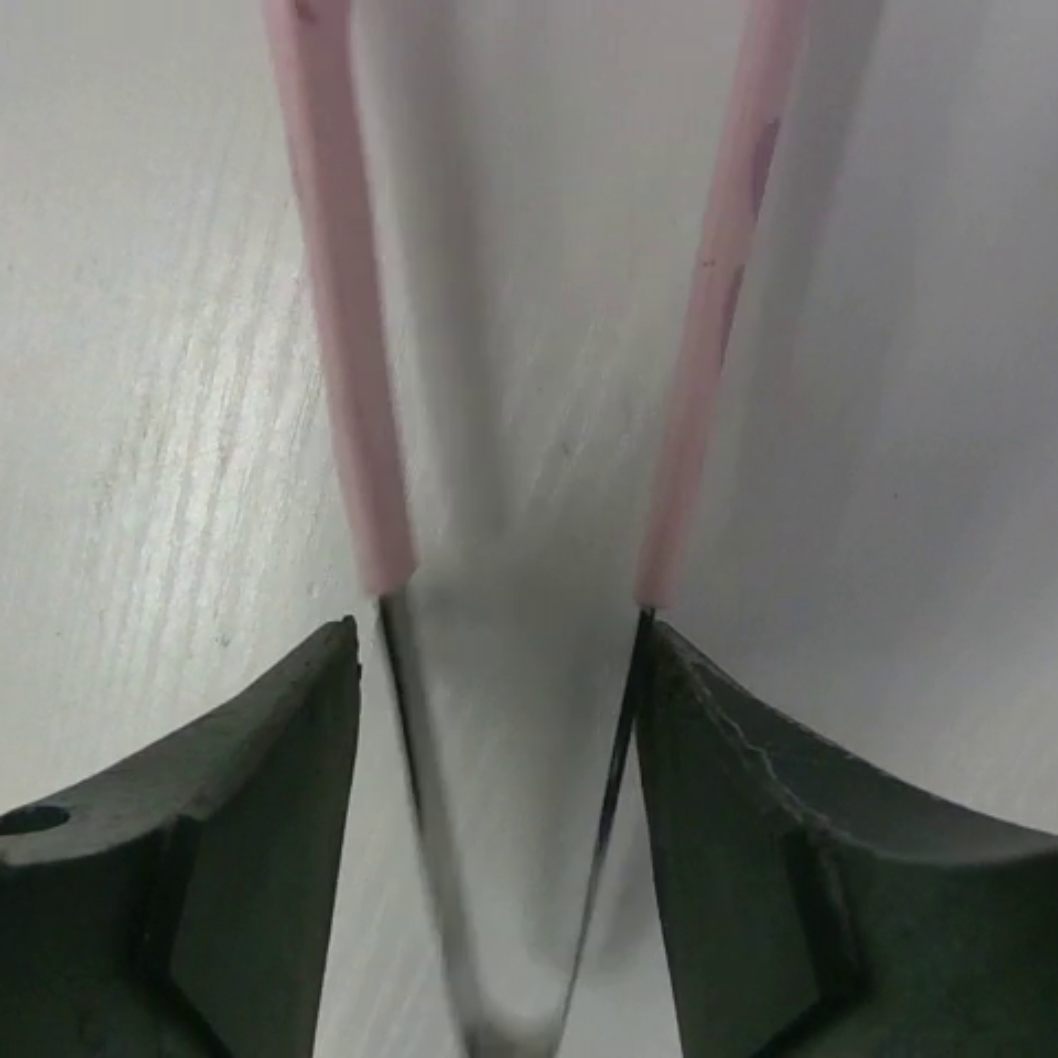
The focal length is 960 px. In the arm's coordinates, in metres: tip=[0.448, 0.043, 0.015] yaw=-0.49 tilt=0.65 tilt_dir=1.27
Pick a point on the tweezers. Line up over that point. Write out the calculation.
Tweezers: at (325, 126)
Going straight down, the gripper lands at: (501, 623)
Error right in the image ≈ -0.026 m
Error up in the image ≈ 0.077 m
Image right, in the arm's axes = (cos(yaw), sin(yaw)) = (cos(-0.49), sin(-0.49)) = (0.882, -0.471)
Image up, in the arm's axes = (-sin(yaw), cos(yaw)) = (0.471, 0.882)
Move = error right × image right + error up × image up = -0.026 × (0.882, -0.471) + 0.077 × (0.471, 0.882) = (0.013, 0.080) m
Target = tip + move = (0.448, 0.043) + (0.013, 0.080) = (0.461, 0.123) m
Distance to move = √(0.013² + 0.080²) = 0.081 m
Lined up to begin with (within 0.02 m)? 0.081 ≥ 0.02, so no
